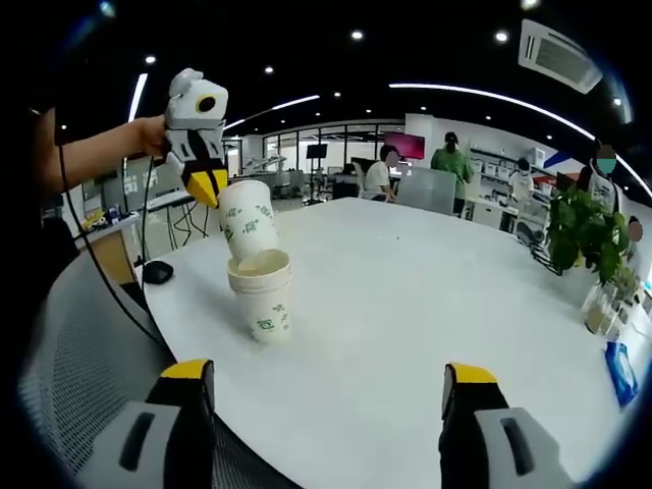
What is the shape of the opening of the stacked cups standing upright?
The opening of the stacked cups is round.
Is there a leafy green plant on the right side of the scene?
Yes, there is.
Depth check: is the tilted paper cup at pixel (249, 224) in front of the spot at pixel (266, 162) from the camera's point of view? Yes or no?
yes
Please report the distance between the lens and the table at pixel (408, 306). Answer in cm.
31.6 cm
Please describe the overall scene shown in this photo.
The photo shows an open-plan office with a dark ceiling, seen through a wide-angle lens from behind two gripper fingers with yellow tips. On the left, a hand-held device with yellow tips holds a paper cup above other cups on a white surface. Several people, chairs and shelves are visible in the background.
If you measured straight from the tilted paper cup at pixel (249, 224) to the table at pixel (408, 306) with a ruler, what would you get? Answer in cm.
25.7 cm
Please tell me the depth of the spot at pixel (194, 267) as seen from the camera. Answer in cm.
42.8 cm
